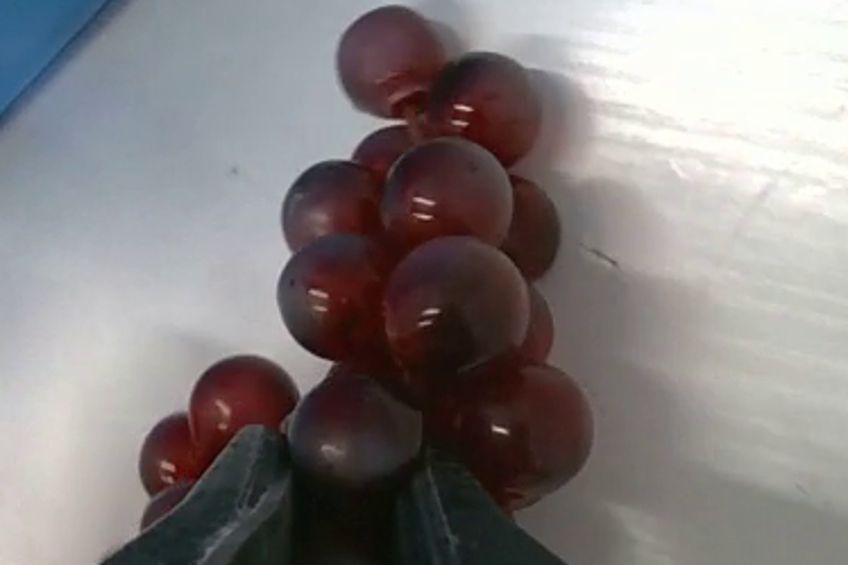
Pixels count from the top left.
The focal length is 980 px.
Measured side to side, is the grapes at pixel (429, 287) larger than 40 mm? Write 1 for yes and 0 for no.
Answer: 0
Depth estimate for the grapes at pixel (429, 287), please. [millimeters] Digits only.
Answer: 139
